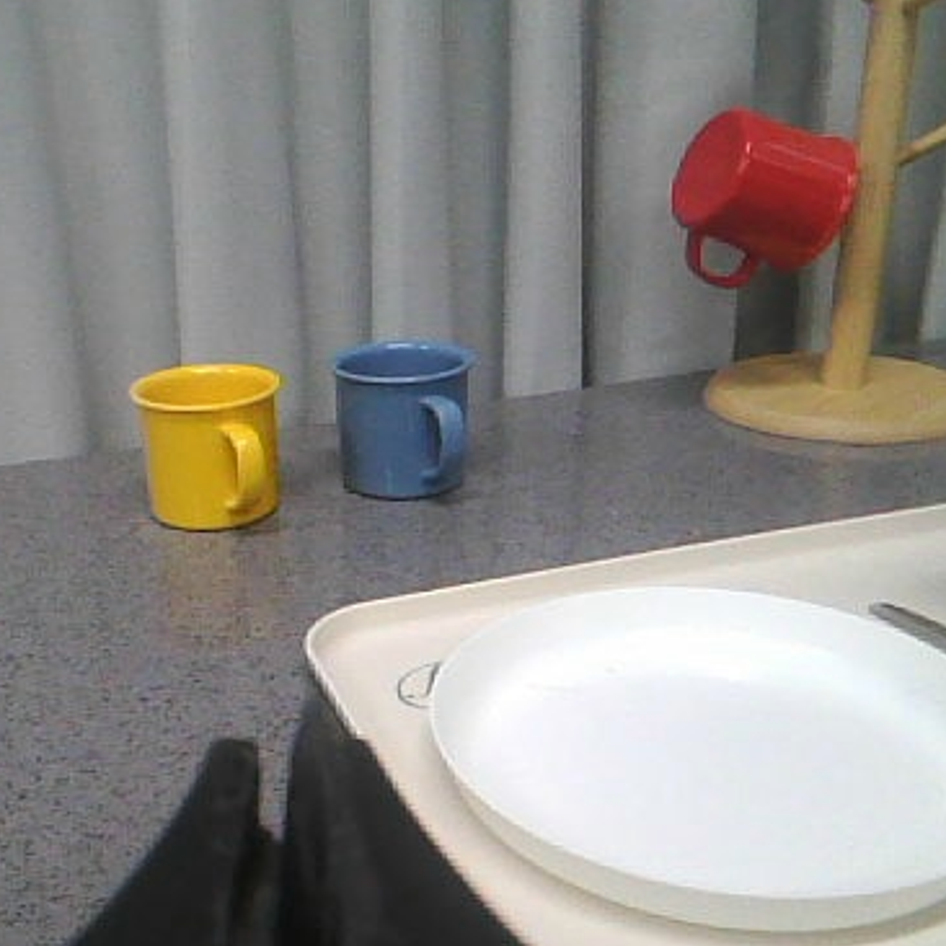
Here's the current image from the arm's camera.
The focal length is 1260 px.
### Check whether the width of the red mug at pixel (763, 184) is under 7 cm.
No.

